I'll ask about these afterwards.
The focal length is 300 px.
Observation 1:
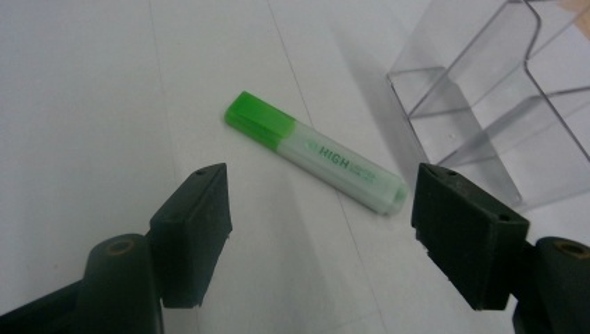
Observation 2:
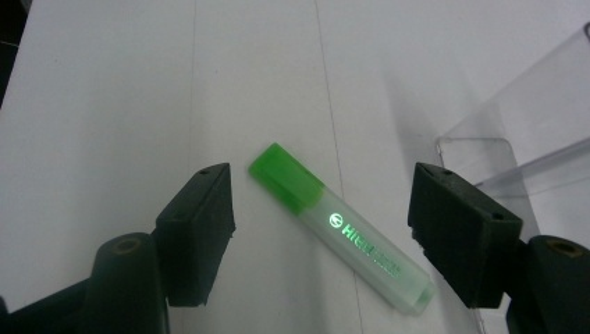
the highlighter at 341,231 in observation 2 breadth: 23 mm
